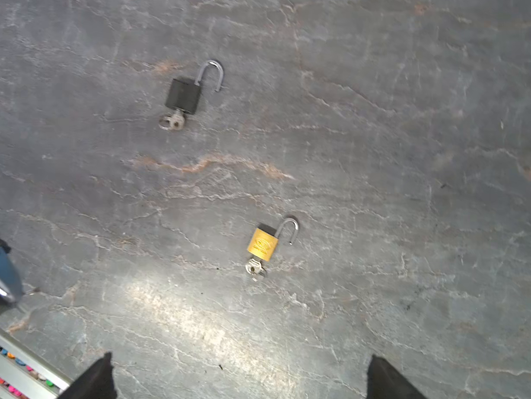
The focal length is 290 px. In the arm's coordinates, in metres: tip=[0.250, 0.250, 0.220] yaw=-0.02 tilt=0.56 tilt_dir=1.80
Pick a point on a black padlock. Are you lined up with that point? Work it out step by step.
Black padlock: pixel (184, 91)
Spot straight below the gripper: (267, 275)
Offset right in the picture: about -0.085 m
Offset up in the picture: about 0.183 m
Picture right, in the arm's axes = (cos(yaw), sin(yaw)) = (cos(-0.02), sin(-0.02)) = (1.000, -0.020)
Picture up, in the arm's axes = (-sin(yaw), cos(yaw)) = (0.020, 1.000)
Move = offset right * picture right + offset up * picture up = -0.085 * (1.000, -0.020) + 0.183 * (0.020, 1.000) = (-0.081, 0.185) m
Goal = tip + move = (0.250, 0.250) + (-0.081, 0.185) = (0.169, 0.435) m
Length of the move = sqrt((-0.081)^2 + 0.185^2) = 0.202 m
Lined up (within 0.02 m)? 0.202 >= 0.02, so no
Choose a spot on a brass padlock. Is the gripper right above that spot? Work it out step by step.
Brass padlock: pixel (265, 242)
Spot straight below the gripper: (267, 275)
Offset right in the picture: about -0.001 m
Offset up in the picture: about 0.033 m
Picture right, in the arm's axes = (cos(yaw), sin(yaw)) = (cos(-0.02), sin(-0.02)) = (1.000, -0.020)
Picture up, in the arm's axes = (-sin(yaw), cos(yaw)) = (0.020, 1.000)
Move = offset right * picture right + offset up * picture up = -0.001 * (1.000, -0.020) + 0.033 * (0.020, 1.000) = (0.000, 0.033) m
Goal = tip + move = (0.250, 0.250) + (0.000, 0.033) = (0.250, 0.283) m
Length of the move = sqrt(0.000^2 + 0.033^2) = 0.033 m
Lined up (within 0.02 m)? 0.033 >= 0.02, so no
